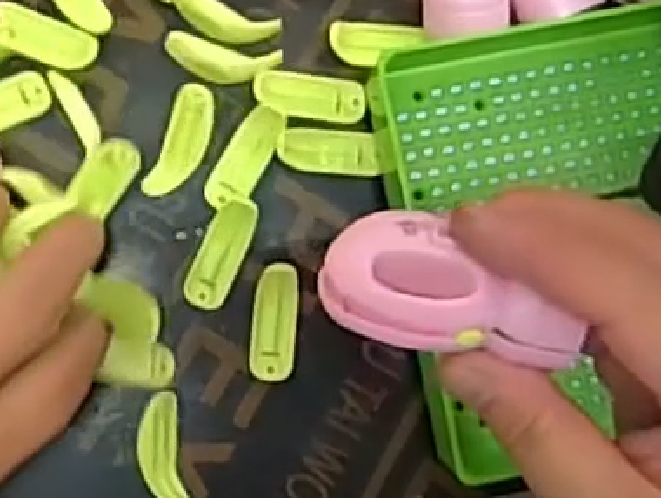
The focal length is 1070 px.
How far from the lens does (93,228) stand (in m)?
0.35

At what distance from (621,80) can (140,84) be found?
0.578 feet

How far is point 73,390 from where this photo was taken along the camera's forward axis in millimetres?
333

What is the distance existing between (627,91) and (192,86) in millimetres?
159

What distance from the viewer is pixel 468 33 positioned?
38.9cm

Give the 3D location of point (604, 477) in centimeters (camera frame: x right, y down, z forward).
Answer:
(6.7, 5.7, 27.4)

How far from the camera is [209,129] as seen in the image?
38.0 centimetres

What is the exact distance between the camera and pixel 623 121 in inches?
15.97

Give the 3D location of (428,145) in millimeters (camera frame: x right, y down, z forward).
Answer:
(35, -38, 395)

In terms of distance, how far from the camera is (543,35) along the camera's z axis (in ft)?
1.29

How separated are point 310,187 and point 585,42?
0.367 feet

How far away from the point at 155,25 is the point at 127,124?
0.04 metres

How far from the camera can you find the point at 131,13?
388 mm

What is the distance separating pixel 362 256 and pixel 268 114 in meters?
0.12

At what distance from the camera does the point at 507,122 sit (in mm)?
398

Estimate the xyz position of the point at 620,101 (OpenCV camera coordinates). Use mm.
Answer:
(105, -54, 406)

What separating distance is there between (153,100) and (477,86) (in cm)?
11.8

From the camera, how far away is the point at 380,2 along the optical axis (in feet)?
1.32
